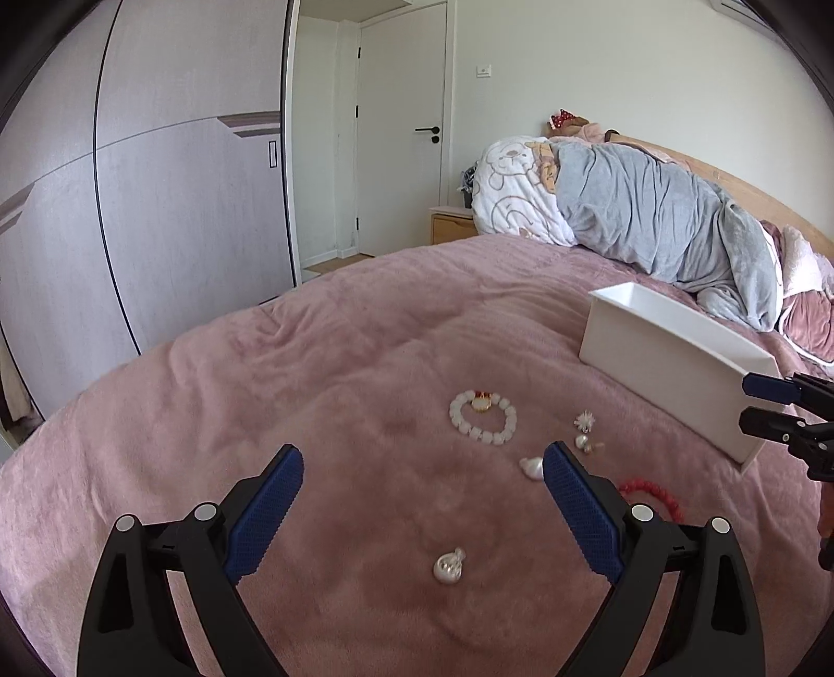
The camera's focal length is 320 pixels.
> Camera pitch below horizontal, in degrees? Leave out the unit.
33
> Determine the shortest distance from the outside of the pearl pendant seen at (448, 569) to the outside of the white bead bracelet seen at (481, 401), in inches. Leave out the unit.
4.0
